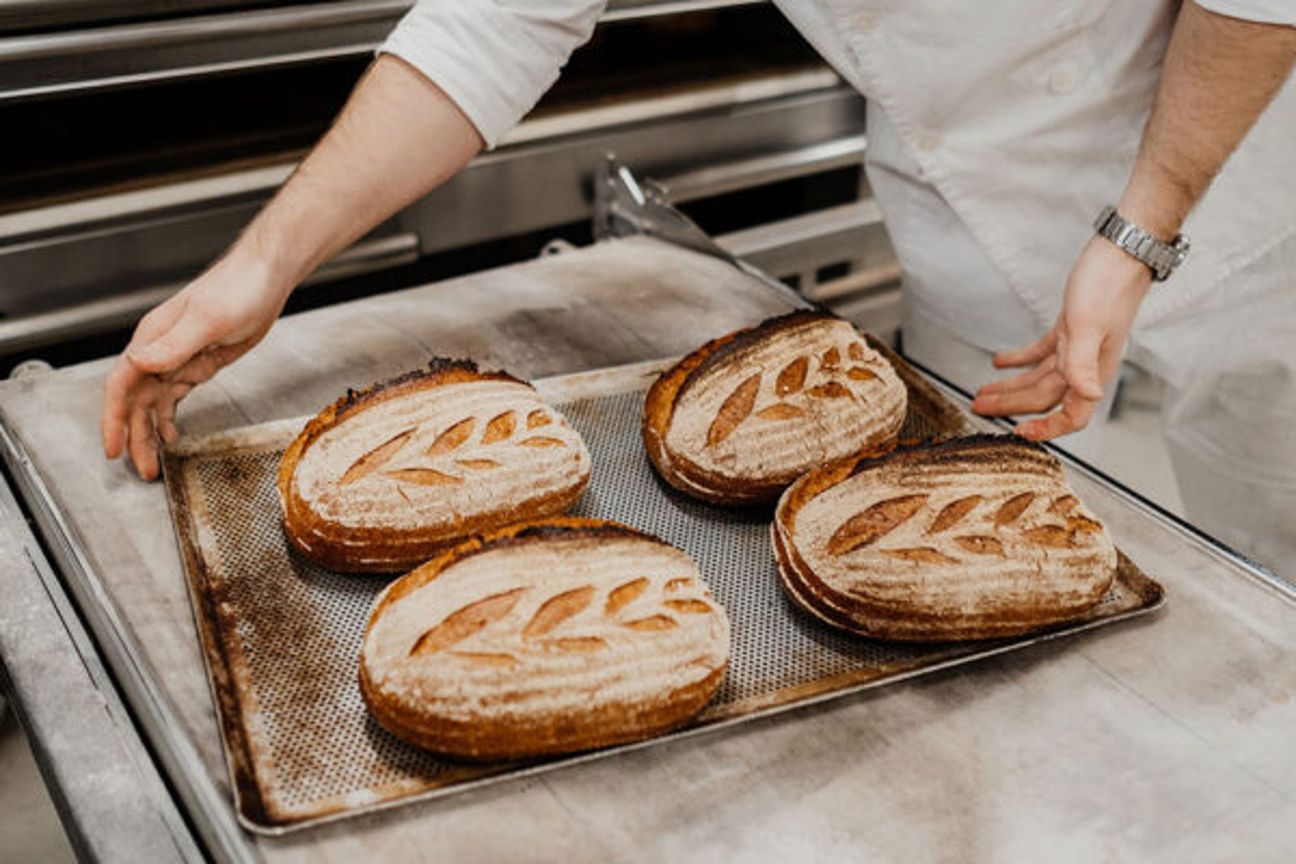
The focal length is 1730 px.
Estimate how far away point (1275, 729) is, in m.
1.04
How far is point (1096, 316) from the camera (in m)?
1.18
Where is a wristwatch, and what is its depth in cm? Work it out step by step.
Location: (1141, 243)
Edge pixels: (1096, 219), (1178, 264)
Apparent size = √((1178 − 1096)² + (264 − 219)²) = 94 px
Actual size ≈ 6.5 cm
Distance = focal length × actual size / apparent size = 1730 × 6.5 / 94 = 119.6 cm
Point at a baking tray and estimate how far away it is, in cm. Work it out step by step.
Location: (320, 614)
Edge pixels: (208, 640), (1150, 579)
Apparent size = √((1150 − 208)² + (640 − 579)²) = 944 px
Actual size ≈ 58.2 cm
Distance = focal length × actual size / apparent size = 1730 × 58.2 / 944 = 106.7 cm
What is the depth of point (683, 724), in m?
1.00
